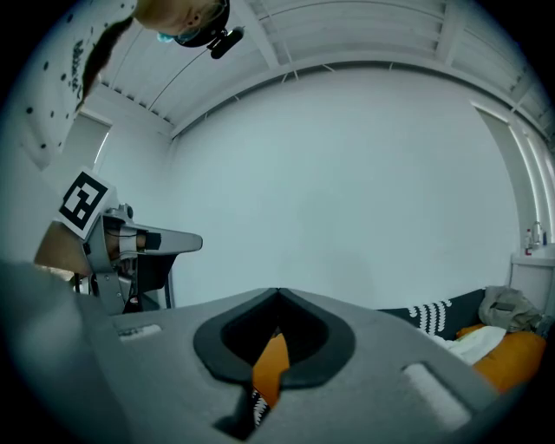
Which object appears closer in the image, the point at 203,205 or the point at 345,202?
the point at 345,202

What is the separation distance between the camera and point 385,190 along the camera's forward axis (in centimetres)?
59.9

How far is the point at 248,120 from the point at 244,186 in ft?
2.376

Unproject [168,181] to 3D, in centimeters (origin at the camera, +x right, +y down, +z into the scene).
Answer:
(-154.7, -57.4, 147.8)

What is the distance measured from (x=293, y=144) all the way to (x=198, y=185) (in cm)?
98.7

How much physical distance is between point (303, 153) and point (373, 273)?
83.5cm

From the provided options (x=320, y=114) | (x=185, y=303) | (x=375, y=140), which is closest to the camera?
(x=375, y=140)

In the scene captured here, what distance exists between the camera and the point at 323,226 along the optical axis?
0.708 meters

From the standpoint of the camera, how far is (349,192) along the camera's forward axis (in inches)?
26.61

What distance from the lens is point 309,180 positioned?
773 millimetres

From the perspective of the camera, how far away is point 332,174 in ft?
2.378

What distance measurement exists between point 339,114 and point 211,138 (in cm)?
131.0

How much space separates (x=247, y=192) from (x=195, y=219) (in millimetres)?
616

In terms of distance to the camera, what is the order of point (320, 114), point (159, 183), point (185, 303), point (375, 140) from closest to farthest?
1. point (375, 140)
2. point (320, 114)
3. point (185, 303)
4. point (159, 183)

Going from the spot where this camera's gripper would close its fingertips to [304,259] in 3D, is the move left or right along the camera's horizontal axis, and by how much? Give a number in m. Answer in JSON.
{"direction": "right", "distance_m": 0.154}

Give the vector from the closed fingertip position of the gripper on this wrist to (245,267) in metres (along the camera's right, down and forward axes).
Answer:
(-0.217, 0.253, 0.742)

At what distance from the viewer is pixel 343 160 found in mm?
707

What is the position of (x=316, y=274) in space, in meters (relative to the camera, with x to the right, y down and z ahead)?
(0.212, 0.289, 0.685)

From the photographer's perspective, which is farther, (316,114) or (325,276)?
(316,114)

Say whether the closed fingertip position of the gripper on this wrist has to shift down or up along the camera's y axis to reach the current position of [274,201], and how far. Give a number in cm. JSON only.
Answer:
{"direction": "up", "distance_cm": 18.8}

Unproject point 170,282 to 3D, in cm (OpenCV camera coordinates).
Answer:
(-122.2, 67.4, 115.1)

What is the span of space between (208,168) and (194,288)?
3.782 feet

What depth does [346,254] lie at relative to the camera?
0.643m

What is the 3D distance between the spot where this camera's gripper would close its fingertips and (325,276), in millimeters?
664

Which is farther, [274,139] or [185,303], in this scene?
[185,303]

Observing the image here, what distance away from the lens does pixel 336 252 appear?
2.177 ft

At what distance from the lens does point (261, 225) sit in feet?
2.786
